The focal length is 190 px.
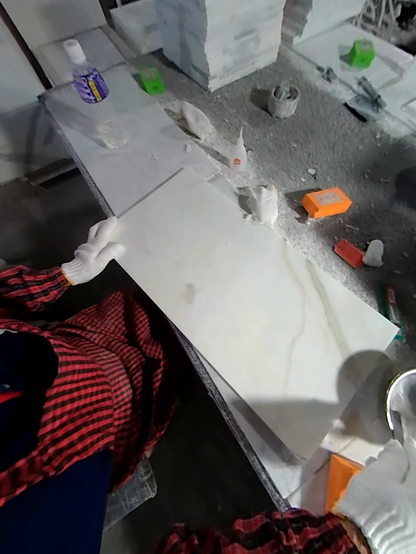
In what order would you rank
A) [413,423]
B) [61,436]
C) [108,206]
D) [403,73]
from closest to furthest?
[61,436], [413,423], [108,206], [403,73]

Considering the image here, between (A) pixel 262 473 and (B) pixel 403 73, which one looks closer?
(A) pixel 262 473

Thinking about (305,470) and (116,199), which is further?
(116,199)

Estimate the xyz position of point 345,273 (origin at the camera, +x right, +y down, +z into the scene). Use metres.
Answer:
(0.313, -0.007, 0.439)

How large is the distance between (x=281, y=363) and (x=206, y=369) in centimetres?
14.4

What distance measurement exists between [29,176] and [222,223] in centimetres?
192.5

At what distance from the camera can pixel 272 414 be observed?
0.337 meters

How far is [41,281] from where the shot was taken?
1.227ft

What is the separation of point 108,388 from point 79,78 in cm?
63.4

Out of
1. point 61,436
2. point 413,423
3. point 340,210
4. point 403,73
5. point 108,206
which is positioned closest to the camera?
point 61,436

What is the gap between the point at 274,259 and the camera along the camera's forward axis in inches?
16.67

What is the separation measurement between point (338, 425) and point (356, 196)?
0.521 meters

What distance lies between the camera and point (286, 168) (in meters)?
0.537

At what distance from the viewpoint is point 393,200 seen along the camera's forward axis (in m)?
0.491

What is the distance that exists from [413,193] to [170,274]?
0.644 meters

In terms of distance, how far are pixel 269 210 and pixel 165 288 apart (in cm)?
29.8

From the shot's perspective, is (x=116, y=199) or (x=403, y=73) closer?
(x=116, y=199)

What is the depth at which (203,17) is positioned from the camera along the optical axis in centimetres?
49.9

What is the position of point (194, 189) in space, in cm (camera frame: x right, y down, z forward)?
(-3.4, -22.4, 49.7)

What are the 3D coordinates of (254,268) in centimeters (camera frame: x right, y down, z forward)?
(10.2, -1.8, 42.2)

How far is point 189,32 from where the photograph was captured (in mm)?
590

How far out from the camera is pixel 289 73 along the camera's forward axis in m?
0.658

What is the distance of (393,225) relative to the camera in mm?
469
